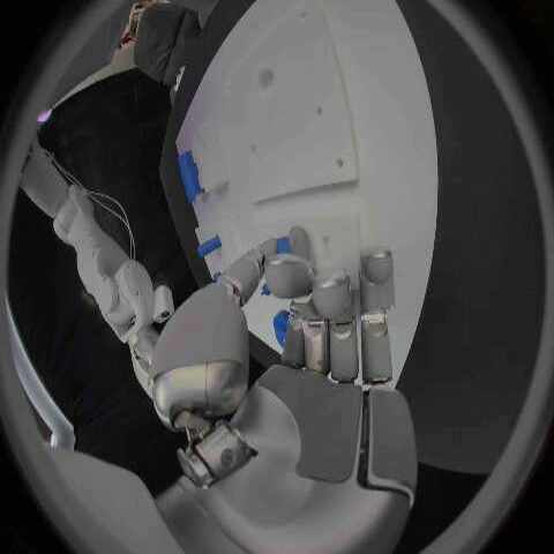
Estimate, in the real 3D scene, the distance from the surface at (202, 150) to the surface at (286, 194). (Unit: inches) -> around 5.8 inches
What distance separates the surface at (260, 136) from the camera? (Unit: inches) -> around 4.6 inches
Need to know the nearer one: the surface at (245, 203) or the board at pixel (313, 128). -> the board at pixel (313, 128)
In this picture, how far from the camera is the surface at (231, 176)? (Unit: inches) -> around 6.8 inches
